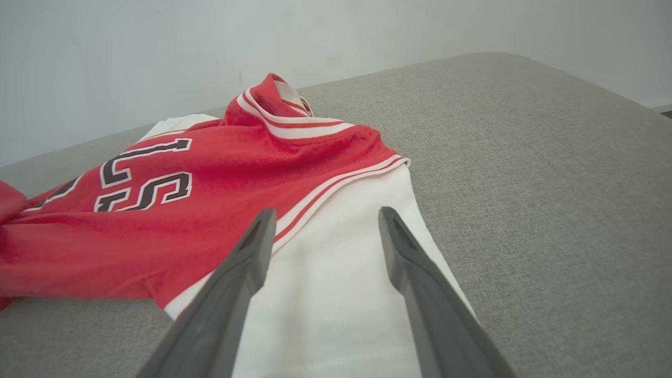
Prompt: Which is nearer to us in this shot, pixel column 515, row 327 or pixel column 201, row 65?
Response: Pretty sure it's pixel column 515, row 327.

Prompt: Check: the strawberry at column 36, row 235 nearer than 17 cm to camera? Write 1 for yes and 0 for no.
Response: I can't find the strawberry in this picture.

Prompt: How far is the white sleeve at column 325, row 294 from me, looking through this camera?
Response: 13.4 cm or so.

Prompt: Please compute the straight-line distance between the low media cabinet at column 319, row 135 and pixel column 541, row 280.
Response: No low media cabinet in view, so I can't say.

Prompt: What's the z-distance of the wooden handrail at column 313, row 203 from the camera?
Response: No wooden handrail in view, so I can't say.

